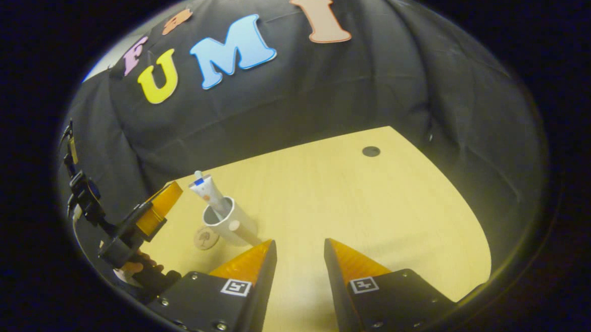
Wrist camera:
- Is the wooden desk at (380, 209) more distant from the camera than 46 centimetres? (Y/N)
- N
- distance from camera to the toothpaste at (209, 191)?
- 25.5 centimetres
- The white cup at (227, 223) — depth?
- 25.3 centimetres
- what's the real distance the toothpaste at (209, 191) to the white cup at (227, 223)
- 7.2 centimetres
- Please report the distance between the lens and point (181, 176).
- 78.9 centimetres
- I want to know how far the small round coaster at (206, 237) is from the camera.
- 33.1 centimetres
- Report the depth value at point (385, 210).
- 27.9 centimetres
